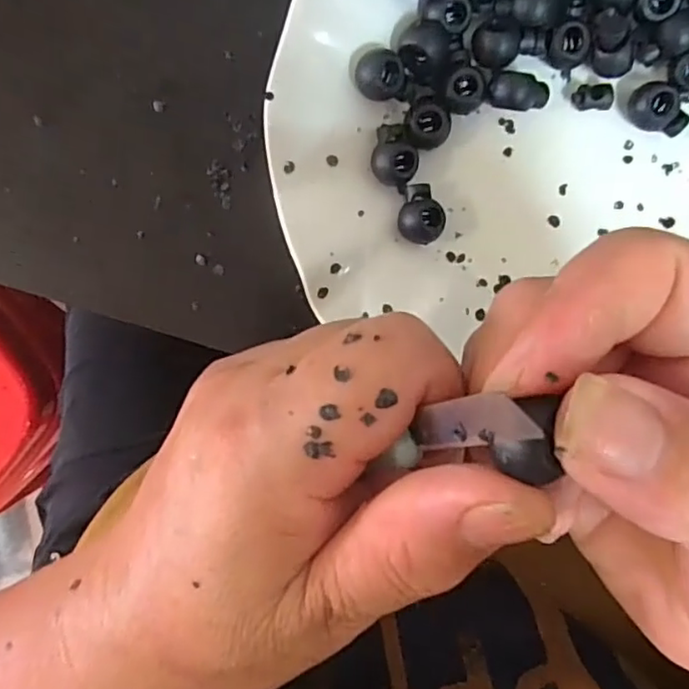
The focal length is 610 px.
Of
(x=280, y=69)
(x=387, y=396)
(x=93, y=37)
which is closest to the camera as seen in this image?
(x=387, y=396)

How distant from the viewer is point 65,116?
0.211 m

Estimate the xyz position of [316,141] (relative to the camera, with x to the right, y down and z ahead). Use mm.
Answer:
(-9, -66, 195)

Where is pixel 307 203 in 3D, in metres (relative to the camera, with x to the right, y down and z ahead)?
(-0.012, -0.046, 0.198)

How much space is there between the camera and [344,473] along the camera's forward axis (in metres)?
0.123

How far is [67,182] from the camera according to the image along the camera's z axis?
21.6 cm

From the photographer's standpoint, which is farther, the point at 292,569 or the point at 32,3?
the point at 32,3

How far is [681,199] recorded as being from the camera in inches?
8.42

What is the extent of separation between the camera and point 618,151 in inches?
8.34

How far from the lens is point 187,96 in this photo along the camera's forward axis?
0.689 feet

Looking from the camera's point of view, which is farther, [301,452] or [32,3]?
[32,3]

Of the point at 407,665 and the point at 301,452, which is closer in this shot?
the point at 301,452

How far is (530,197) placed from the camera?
0.215m

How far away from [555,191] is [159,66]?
14.7 cm

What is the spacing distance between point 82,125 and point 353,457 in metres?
0.164

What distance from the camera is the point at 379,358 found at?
122 mm

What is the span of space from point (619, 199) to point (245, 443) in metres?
0.165

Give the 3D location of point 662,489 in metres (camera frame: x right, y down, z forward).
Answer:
(0.052, 0.023, 0.102)

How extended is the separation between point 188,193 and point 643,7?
0.163 metres

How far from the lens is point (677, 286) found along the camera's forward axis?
115 mm

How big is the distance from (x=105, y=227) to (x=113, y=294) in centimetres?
2.5

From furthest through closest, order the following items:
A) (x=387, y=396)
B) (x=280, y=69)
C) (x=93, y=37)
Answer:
(x=93, y=37) → (x=280, y=69) → (x=387, y=396)
